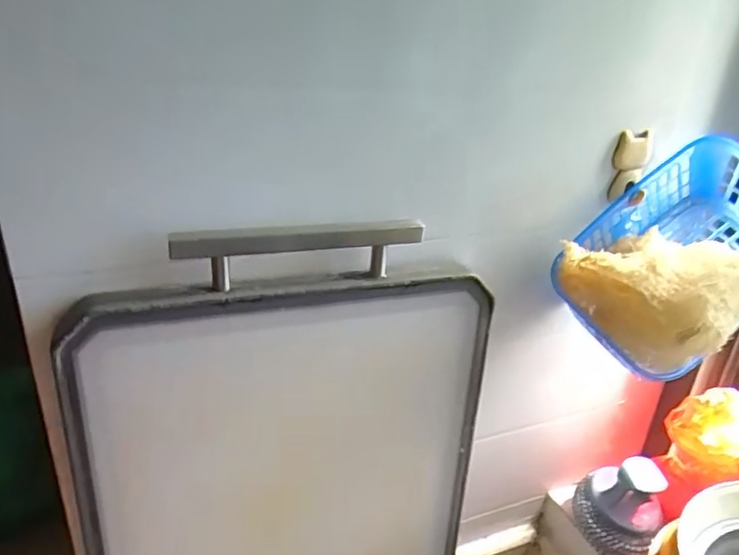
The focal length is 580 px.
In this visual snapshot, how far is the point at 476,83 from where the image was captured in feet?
1.184

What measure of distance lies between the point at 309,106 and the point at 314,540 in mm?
342

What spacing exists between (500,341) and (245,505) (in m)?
0.234

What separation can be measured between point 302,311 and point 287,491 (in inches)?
6.68

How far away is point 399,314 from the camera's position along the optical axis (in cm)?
38.1

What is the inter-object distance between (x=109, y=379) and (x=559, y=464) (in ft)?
1.426

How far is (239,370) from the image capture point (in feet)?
1.228

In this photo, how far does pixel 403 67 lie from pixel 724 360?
0.460 meters

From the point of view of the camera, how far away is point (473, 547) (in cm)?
56.6

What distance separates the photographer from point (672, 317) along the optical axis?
1.175 feet

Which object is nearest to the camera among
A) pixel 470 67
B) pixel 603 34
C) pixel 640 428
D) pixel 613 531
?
pixel 470 67

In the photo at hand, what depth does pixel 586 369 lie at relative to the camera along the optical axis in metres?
0.527

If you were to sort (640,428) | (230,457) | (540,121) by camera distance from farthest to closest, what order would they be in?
(640,428) → (540,121) → (230,457)

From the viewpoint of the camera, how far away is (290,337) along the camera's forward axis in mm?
363

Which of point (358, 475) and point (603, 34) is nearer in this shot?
point (603, 34)

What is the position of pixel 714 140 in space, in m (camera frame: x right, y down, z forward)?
(0.259, -0.102, 0.424)

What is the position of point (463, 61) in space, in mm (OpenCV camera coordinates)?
(52, -118, 315)

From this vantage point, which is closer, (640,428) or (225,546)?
(225,546)

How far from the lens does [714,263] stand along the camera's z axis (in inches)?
15.07

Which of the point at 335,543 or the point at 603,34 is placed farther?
the point at 335,543

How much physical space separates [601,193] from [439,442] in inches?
9.00

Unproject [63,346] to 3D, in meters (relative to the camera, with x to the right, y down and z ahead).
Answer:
(-0.159, 0.036, 0.310)

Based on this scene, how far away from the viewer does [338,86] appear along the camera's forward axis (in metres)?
0.281
